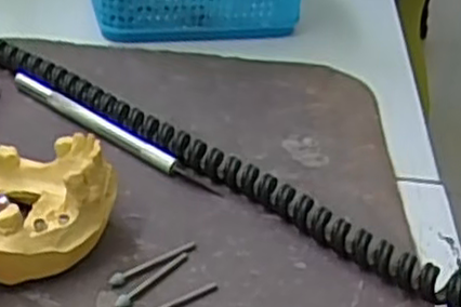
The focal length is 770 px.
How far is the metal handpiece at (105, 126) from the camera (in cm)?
37.6
